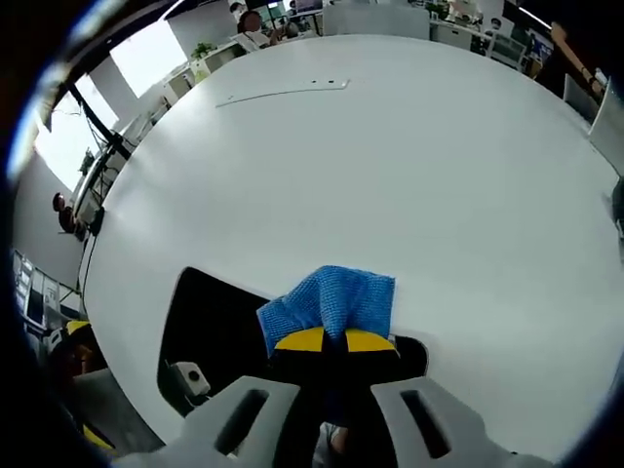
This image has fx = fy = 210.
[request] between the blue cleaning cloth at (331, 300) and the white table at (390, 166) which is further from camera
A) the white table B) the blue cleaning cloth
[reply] A)
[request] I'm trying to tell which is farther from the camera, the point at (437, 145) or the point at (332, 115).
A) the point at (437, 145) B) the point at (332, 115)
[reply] B)
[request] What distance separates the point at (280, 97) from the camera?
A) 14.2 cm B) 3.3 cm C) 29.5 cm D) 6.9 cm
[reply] C)
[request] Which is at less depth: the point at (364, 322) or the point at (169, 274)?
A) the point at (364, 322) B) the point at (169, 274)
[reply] A)
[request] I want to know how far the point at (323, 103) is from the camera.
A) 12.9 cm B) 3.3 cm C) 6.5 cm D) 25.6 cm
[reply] D)
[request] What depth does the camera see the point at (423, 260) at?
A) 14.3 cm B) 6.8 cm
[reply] A)
